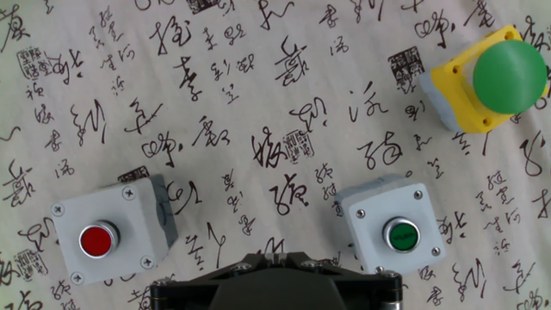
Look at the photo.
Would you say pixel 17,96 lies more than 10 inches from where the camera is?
yes
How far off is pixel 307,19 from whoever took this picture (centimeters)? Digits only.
38.8
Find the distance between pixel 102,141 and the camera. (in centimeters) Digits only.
39.2
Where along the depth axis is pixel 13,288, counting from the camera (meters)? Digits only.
0.403
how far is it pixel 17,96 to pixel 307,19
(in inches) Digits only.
11.8
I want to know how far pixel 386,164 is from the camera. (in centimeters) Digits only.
40.4
